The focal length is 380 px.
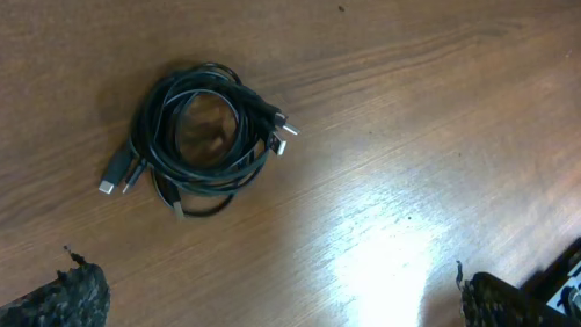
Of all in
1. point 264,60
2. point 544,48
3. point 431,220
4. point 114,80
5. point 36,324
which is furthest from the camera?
point 544,48

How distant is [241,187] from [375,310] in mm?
185

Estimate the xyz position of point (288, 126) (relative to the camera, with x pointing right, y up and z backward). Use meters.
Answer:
(-0.002, 0.030, -0.310)

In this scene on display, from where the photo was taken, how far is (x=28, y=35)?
24.0 centimetres

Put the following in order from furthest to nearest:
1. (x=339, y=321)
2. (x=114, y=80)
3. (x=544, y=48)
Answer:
(x=544, y=48) → (x=339, y=321) → (x=114, y=80)

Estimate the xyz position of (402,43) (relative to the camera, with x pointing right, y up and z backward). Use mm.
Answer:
(118, 126, -389)

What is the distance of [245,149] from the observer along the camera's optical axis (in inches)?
11.24

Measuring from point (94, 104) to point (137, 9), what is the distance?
0.076 m

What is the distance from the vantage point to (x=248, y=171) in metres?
0.280

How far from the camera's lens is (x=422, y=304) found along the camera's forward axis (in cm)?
39.3

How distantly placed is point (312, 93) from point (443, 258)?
0.765 ft

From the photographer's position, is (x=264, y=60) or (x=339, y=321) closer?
(x=264, y=60)

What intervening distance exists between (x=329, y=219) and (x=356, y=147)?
7.3 cm

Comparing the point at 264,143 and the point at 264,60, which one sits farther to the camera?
the point at 264,60

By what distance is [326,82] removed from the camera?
34.4cm

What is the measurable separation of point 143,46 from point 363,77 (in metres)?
0.200

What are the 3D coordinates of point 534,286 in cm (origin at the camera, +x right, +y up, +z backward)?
(31.7, -16.1, -48.6)

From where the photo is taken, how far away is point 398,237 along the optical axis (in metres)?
0.380

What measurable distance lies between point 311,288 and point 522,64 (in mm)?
407

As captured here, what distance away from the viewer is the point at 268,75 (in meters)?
0.317

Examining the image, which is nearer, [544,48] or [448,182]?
[448,182]

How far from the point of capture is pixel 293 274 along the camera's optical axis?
12.76 inches

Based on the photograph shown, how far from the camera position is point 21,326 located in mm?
66
